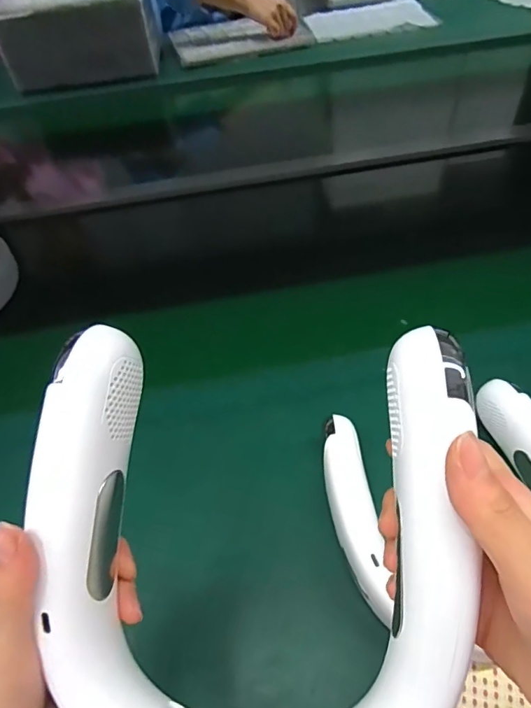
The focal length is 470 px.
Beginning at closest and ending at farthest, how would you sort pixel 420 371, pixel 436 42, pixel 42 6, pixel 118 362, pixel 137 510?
pixel 420 371 → pixel 118 362 → pixel 137 510 → pixel 42 6 → pixel 436 42

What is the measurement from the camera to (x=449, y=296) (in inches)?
21.73

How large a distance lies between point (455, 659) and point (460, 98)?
1727 mm

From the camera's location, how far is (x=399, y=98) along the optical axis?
1.532 m

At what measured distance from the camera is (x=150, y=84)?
1.196 metres

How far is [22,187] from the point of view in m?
1.666

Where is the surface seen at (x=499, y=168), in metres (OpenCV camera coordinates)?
(0.809, -0.629, 1.626)

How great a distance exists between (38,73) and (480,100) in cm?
127.2

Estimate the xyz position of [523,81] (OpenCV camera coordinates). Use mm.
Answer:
(818, -853, 1513)

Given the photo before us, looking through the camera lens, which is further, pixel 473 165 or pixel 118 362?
pixel 473 165

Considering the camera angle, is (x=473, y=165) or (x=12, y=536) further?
(x=473, y=165)

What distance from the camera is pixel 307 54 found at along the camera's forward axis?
1.204 meters

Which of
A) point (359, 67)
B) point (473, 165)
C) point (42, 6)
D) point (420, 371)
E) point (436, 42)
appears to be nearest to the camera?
point (420, 371)

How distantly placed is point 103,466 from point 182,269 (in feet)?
2.977

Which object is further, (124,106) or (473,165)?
(473,165)

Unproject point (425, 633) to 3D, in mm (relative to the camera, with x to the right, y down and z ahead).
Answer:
(61, 106, 165)

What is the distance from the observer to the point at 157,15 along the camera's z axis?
5.179ft

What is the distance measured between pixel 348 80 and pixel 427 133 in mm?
332

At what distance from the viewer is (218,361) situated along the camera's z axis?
54.0cm

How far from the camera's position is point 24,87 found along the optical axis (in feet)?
3.753

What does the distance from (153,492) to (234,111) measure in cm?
124.3

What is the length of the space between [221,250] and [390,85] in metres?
0.873

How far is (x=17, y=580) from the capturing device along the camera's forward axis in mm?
192
